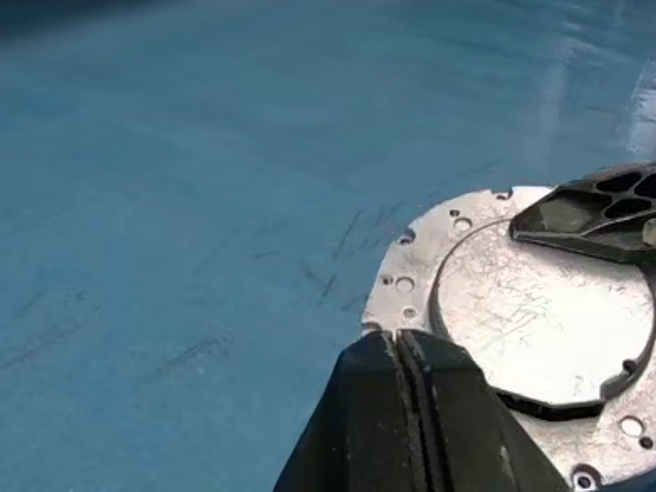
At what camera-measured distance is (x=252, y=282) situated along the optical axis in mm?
236

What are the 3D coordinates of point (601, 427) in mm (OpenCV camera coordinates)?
(59, 39, 137)

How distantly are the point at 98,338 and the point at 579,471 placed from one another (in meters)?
0.149

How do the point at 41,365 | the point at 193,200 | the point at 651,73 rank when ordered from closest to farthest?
1. the point at 41,365
2. the point at 193,200
3. the point at 651,73

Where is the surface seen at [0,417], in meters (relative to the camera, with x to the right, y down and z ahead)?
(-0.091, 0.048, 0.181)

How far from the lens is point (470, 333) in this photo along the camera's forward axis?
0.146 m

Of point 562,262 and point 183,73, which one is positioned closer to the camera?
point 562,262

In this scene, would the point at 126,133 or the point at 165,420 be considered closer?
the point at 165,420

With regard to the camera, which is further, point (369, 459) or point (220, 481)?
point (220, 481)

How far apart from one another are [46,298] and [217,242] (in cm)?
6.5

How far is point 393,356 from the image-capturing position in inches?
3.38

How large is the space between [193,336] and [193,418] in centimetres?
3.4

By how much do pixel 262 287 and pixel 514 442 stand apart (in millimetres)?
169

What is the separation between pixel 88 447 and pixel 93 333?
0.046 meters

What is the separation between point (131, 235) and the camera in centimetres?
25.7

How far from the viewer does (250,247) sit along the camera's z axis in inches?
10.01

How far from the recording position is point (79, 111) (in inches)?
13.78

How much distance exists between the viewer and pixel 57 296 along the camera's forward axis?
0.739 ft

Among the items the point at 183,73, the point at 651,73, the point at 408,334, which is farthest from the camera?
the point at 651,73

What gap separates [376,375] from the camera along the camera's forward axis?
0.258 ft

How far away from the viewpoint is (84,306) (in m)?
0.222

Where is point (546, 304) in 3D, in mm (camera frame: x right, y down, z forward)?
(53, 15, 157)

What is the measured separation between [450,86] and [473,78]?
0.091 feet
